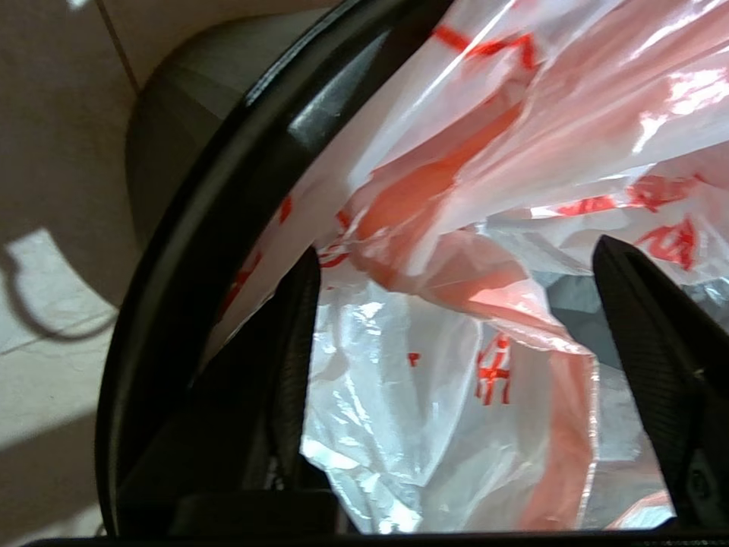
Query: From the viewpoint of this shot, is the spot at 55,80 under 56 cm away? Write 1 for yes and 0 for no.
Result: 1
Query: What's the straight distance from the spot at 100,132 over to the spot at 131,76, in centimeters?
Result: 3.9 cm
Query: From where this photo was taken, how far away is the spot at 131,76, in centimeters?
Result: 31.3 cm
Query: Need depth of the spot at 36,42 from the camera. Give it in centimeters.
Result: 28.4 cm
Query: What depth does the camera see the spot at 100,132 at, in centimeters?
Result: 31.6 cm
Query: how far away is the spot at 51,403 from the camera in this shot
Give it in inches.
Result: 14.1 in
